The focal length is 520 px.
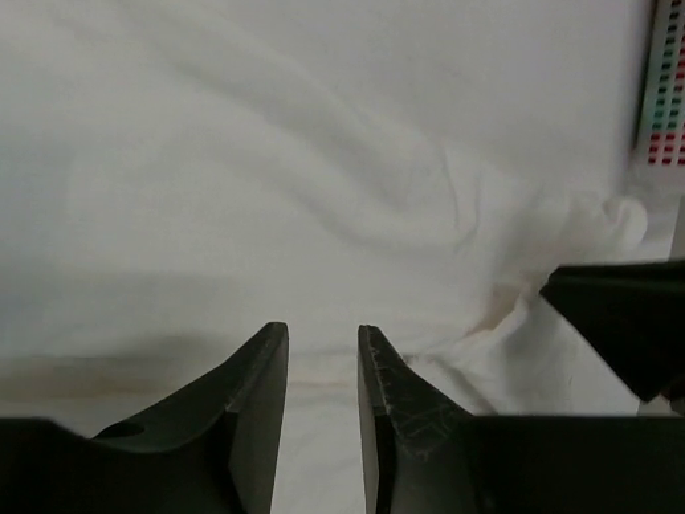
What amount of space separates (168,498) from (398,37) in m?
0.24

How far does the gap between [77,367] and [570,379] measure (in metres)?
0.44

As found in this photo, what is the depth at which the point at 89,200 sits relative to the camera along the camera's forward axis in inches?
6.45

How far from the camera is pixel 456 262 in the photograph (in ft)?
1.02

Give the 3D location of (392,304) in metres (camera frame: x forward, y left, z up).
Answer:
(0.275, -0.027, -0.025)

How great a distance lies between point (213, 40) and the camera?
0.611 ft

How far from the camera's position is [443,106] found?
283mm

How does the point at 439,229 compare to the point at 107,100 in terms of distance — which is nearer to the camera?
the point at 107,100

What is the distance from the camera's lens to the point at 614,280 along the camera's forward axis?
11.70 inches

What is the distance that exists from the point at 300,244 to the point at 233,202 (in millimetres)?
38

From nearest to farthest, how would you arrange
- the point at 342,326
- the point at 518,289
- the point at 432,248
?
the point at 342,326
the point at 432,248
the point at 518,289

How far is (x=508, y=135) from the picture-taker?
33.3cm

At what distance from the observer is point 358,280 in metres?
0.25

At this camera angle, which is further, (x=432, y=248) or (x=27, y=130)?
(x=432, y=248)

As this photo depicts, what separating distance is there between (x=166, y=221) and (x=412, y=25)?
0.16 m

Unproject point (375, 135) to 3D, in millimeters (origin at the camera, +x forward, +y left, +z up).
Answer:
(249, -16, 57)

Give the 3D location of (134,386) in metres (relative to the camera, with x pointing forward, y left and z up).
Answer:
(0.182, 0.074, -0.046)

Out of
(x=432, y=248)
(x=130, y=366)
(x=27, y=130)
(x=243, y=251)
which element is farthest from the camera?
(x=432, y=248)

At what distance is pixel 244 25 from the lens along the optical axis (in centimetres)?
19.3

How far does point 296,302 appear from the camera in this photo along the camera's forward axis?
0.23m

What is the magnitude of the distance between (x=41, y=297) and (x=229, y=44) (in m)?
0.11

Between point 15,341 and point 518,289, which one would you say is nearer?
point 15,341

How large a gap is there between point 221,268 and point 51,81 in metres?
0.08
